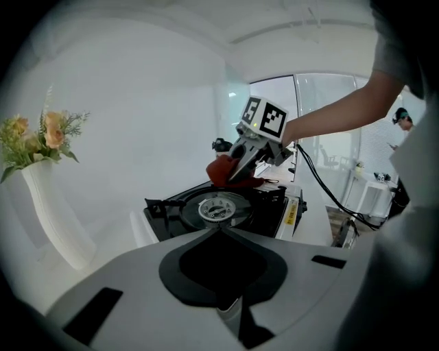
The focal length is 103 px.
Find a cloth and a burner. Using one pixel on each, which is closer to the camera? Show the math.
Cloth: at (221, 171), depth ≈ 22.6 cm
Burner: at (216, 207), depth ≈ 19.9 cm
Depths: 19.9 < 22.6
Answer: burner
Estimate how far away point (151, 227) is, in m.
0.140
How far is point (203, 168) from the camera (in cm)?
123.3
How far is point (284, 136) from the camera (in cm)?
19.8
